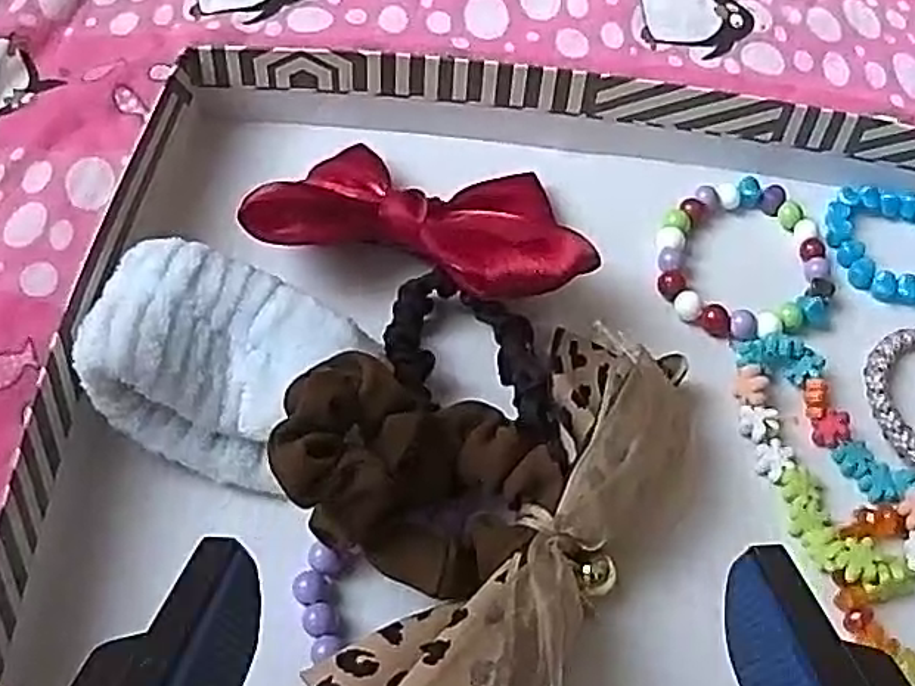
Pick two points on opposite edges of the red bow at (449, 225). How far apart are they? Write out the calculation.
True span ≈ 10.3 cm
Edge pixels: (251, 192), (595, 250)
Span in pixels = √((595 − 251)² + (250 − 192)²) = 349 px
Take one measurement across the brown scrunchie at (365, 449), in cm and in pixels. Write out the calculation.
True span ≈ 4.2 cm
Edge pixels: (362, 553), (444, 406)
Span in pixels = √((444 − 362)² + (553 − 406)²) = 168 px
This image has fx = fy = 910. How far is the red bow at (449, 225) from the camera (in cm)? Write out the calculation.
Distance from the camera = focal length × true span / span in pixels = 910 × 10.3 / 349 = 26.9 cm
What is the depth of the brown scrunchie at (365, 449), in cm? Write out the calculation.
Distance from the camera = focal length × true span / span in pixels = 910 × 4.2 / 168 = 22.8 cm
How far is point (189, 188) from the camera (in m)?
0.305
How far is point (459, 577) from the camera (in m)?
0.217
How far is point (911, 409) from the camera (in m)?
0.281
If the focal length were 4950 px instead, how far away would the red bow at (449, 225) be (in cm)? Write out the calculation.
Distance from the camera = focal length × true span / span in pixels = 4950 × 10.3 / 349 = 146.1 cm
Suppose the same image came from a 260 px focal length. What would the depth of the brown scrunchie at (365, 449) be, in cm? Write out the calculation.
Distance from the camera = focal length × true span / span in pixels = 260 × 4.2 / 168 = 6.5 cm
